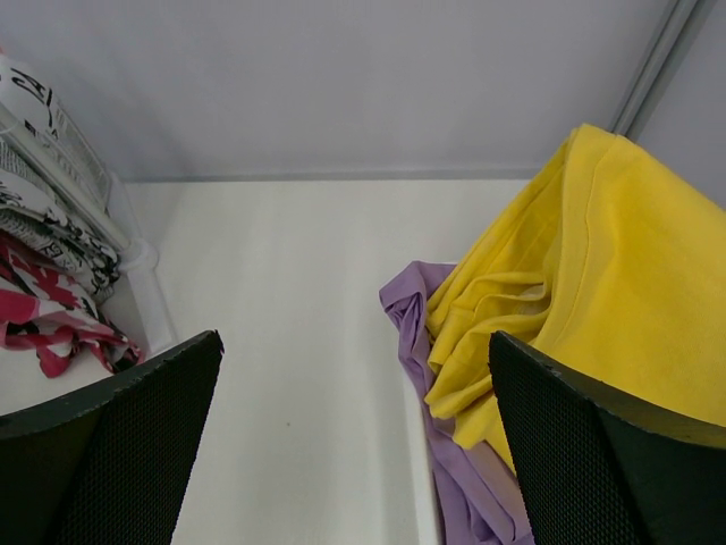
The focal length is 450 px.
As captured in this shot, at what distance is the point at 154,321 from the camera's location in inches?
22.64

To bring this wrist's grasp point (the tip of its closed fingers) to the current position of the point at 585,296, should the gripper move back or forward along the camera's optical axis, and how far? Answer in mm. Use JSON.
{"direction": "forward", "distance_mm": 162}

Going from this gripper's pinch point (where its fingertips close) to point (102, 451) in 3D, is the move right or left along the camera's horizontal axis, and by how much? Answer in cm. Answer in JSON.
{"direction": "left", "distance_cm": 4.4}

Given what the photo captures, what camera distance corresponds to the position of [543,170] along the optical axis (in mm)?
376

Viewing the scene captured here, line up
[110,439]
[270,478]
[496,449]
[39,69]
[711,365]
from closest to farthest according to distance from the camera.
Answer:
[110,439]
[711,365]
[496,449]
[270,478]
[39,69]

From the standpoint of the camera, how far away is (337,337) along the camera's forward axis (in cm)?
56.1

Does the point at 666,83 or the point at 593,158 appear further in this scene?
the point at 666,83

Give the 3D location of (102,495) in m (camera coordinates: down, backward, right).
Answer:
(0.041, -0.081, -0.048)

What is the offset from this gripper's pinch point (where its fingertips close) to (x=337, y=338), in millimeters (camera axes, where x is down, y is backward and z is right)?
(58, -411, -28)

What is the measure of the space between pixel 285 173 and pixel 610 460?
2.272 feet

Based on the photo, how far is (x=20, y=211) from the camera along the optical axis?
427 mm

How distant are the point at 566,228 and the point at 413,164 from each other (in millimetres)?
432

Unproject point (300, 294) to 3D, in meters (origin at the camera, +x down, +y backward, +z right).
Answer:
(0.025, -0.598, -0.084)

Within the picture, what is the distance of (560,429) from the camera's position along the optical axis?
96 millimetres

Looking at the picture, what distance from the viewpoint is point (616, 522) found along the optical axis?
0.248ft

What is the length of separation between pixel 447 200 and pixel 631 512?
611 mm

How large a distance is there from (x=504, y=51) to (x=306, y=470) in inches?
21.19

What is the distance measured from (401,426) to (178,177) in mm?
546

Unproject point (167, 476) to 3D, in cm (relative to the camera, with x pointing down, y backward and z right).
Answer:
(4.9, -10.8, -4.8)

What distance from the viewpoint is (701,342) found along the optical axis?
290 millimetres

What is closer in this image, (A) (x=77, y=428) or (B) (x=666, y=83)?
(A) (x=77, y=428)

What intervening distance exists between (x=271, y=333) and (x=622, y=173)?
42.3 centimetres

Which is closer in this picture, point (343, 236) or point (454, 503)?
point (454, 503)

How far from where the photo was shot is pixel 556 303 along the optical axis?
28.2 centimetres

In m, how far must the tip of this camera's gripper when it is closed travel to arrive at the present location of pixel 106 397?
0.078

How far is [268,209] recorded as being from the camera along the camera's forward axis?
679 mm

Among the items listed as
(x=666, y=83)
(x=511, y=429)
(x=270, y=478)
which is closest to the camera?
(x=511, y=429)
